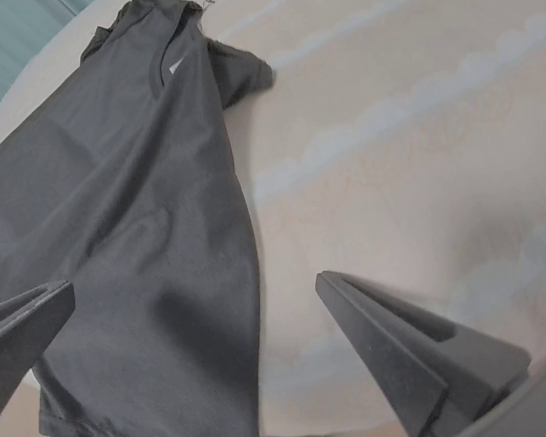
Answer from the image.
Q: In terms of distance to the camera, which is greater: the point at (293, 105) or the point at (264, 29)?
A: The point at (264, 29).
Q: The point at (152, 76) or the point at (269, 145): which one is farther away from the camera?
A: The point at (152, 76).
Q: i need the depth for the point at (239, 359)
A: Roughly 10 centimeters.
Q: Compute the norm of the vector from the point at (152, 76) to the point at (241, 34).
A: Roughly 9 centimeters.
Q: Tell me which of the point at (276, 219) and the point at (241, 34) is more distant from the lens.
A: The point at (241, 34).
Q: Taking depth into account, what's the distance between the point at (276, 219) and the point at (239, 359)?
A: Roughly 6 centimeters.
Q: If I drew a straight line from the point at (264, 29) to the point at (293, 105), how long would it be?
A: Roughly 9 centimeters.
